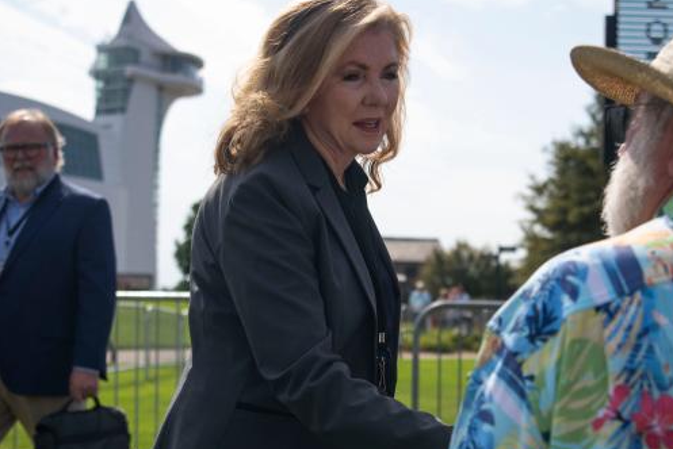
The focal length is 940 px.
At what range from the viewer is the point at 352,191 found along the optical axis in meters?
2.57

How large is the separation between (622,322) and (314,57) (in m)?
1.19

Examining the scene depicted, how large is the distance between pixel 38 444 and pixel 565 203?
3054 cm

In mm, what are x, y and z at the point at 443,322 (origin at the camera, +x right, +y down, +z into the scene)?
(858, 787, 7485)

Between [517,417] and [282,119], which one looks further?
[282,119]

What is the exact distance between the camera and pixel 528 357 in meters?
1.33

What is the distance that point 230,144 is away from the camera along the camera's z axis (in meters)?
2.27

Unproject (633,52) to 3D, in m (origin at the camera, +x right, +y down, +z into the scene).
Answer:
(1.69, -0.99, 5.32)

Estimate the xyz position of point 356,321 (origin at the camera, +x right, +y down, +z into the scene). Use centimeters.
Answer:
(5, 22, 218)

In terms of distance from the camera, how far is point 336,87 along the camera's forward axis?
91.4 inches

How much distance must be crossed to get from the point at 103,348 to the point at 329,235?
284 cm

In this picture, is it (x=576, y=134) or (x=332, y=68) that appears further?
(x=576, y=134)

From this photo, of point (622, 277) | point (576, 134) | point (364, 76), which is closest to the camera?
point (622, 277)

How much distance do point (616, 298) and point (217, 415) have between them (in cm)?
106

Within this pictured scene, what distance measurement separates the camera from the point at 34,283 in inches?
191

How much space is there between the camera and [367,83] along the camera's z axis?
7.69 ft

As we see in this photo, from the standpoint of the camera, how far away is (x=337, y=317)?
212 centimetres

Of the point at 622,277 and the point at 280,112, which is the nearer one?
the point at 622,277

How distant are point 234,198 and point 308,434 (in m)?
0.55

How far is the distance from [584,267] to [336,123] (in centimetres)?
111

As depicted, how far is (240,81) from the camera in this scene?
2.37 m

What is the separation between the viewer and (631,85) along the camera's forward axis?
5.78 ft

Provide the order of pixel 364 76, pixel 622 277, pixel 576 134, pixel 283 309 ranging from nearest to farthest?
pixel 622 277, pixel 283 309, pixel 364 76, pixel 576 134
